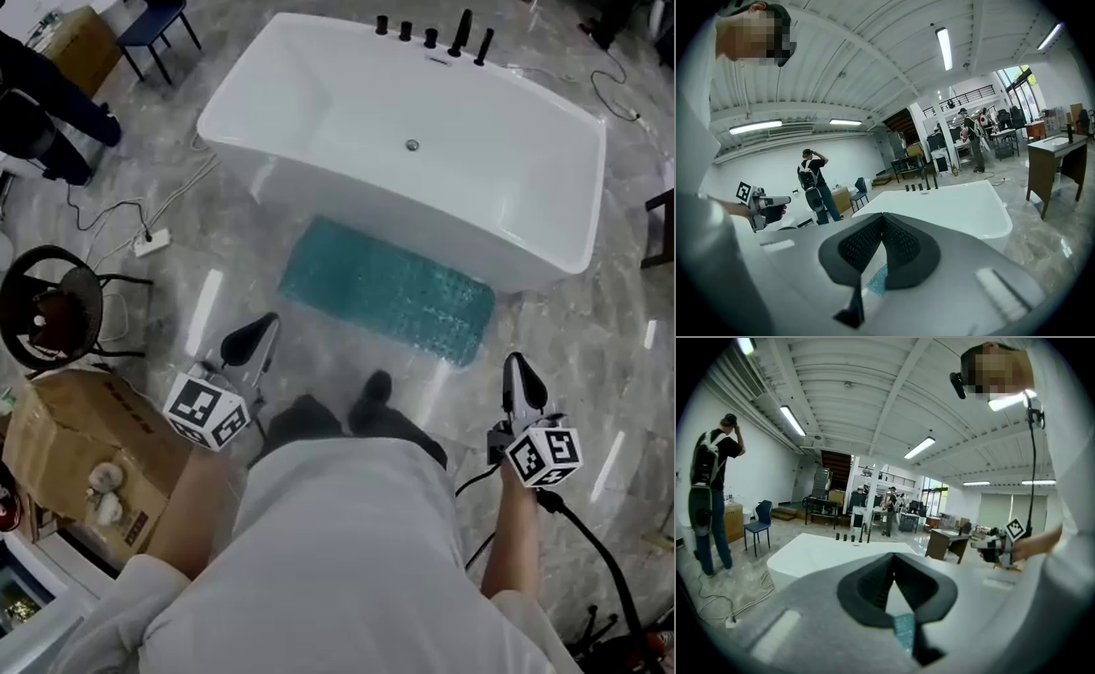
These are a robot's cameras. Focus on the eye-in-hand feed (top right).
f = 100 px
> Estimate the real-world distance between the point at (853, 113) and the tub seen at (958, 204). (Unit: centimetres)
A string stretched from the point at (853, 113) to the tub seen at (958, 204) would measure 333.5 cm.
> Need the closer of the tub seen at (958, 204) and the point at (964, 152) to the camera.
In the comparison between the tub seen at (958, 204) and the point at (964, 152), the closer to the camera is the tub seen at (958, 204).
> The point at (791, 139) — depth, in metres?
The range from the camera to the point at (791, 139) is 2.315 m.
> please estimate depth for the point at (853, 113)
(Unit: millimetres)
Along the camera's viewing axis, the point at (853, 113) is 2846 mm out.
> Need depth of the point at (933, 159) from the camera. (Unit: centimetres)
Looking through the camera, the point at (933, 159) is about 282.1 cm away.
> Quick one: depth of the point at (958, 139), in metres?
The point at (958, 139) sits 2.729 m from the camera.
